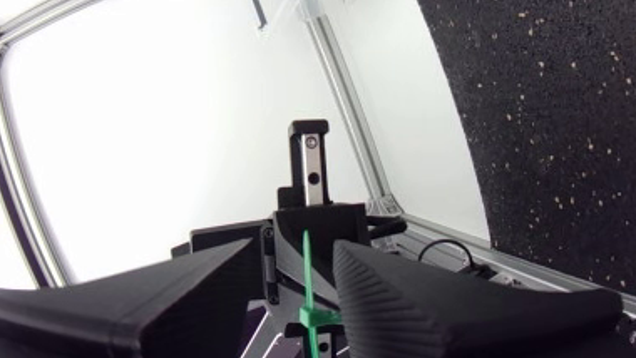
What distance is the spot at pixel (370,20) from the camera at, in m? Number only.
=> 0.607
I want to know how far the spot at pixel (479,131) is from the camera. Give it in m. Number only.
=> 0.445
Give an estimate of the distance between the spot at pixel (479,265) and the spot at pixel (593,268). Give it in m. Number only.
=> 0.190
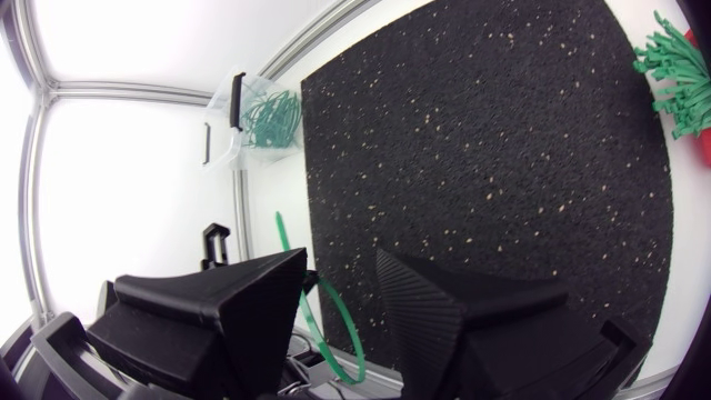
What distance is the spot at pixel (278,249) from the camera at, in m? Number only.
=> 0.627
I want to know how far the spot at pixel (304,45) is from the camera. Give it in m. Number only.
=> 0.515
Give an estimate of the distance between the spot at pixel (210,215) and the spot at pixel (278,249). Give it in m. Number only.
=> 0.274
